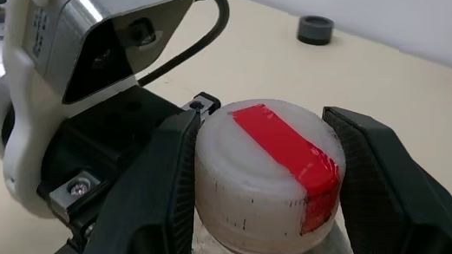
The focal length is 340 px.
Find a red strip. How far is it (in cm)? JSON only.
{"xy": [280, 157], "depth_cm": 8.1}
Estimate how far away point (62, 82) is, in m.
0.110
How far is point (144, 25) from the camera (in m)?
0.113
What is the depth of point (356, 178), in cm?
7.7
